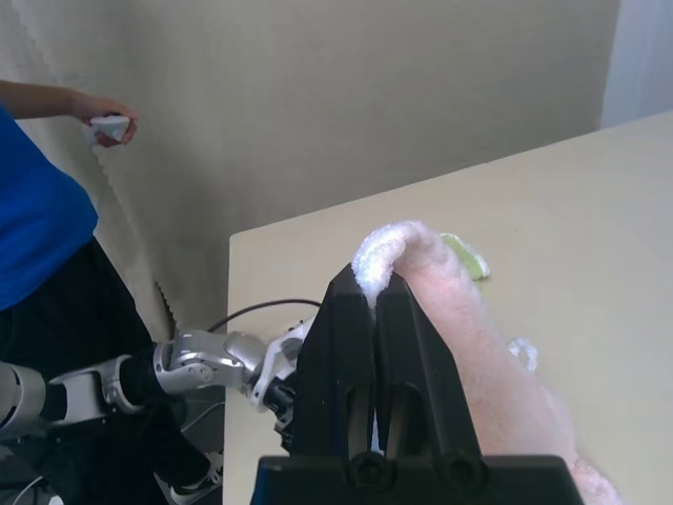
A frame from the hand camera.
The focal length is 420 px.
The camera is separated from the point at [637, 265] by 52 cm.
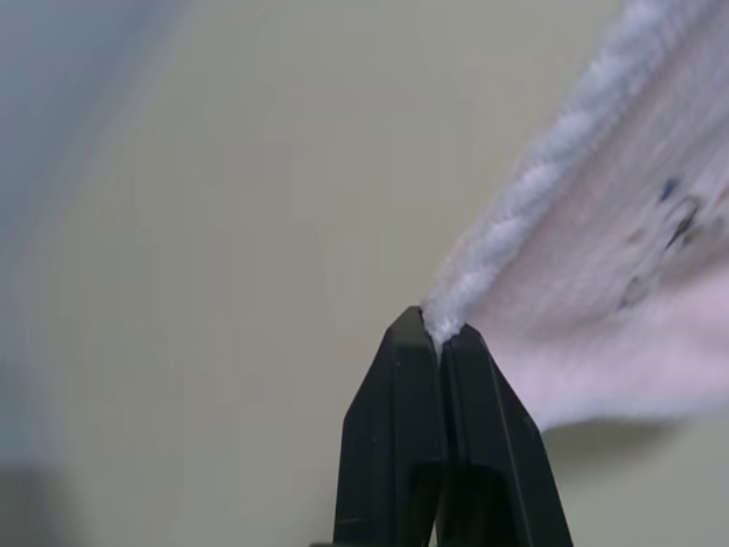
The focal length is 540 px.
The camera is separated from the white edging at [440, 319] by 11 cm.
